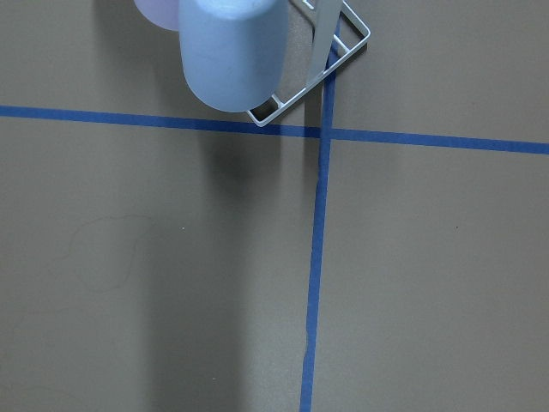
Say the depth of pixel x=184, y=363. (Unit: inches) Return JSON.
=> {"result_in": 14.4}
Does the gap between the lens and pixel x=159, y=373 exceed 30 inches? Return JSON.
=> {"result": false}
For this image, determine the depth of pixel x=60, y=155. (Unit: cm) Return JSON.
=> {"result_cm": 37.3}
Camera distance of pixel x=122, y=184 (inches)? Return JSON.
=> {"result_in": 14.6}
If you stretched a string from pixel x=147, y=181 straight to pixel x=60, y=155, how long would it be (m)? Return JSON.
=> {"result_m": 0.086}
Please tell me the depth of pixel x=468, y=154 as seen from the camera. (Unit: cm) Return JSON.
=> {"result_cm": 36.8}
